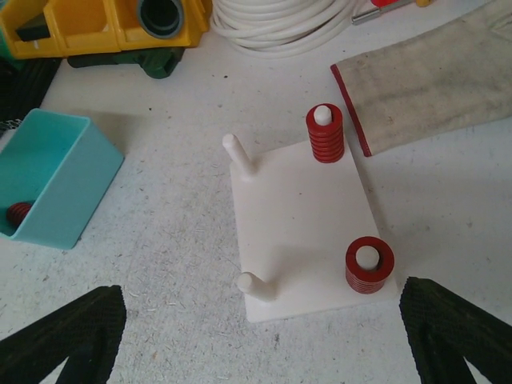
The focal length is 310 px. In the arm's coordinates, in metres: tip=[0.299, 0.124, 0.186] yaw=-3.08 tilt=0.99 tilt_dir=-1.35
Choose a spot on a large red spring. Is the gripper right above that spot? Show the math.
Large red spring: pixel (326, 134)
Going straight down, the gripper lands at: (314, 335)
Error right in the image ≈ 0.029 m
Error up in the image ≈ 0.146 m
Image right, in the arm's axes = (cos(yaw), sin(yaw)) = (cos(-3.08), sin(-3.08)) = (-0.998, -0.062)
Image up, in the arm's axes = (-sin(yaw), cos(yaw)) = (0.062, -0.998)
Move = error right × image right + error up × image up = 0.029 × (-0.998, -0.062) + 0.146 × (0.062, -0.998) = (-0.020, -0.148) m
New position = tip + move = (0.299, 0.124) + (-0.020, -0.148) = (0.279, -0.024) m
Length of the move = √((-0.020)² + (-0.148)²) = 0.149 m
Lined up (within 0.02 m)? 0.149 ≥ 0.02, so no
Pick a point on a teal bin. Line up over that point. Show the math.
Teal bin: pixel (59, 186)
Going straight down, the gripper lands at: (314, 335)
Error right in the image ≈ -0.239 m
Error up in the image ≈ 0.138 m
Image right, in the arm's axes = (cos(yaw), sin(yaw)) = (cos(-3.08), sin(-3.08)) = (-0.998, -0.062)
Image up, in the arm's axes = (-sin(yaw), cos(yaw)) = (0.062, -0.998)
Move = error right × image right + error up × image up = -0.239 × (-0.998, -0.062) + 0.138 × (0.062, -0.998) = (0.247, -0.123) m
New position = tip + move = (0.299, 0.124) + (0.247, -0.123) = (0.546, 0.001) m
Length of the move = √(0.247² + (-0.123)²) = 0.276 m
Lined up to begin with (within 0.02 m)? 0.276 ≥ 0.02, so no
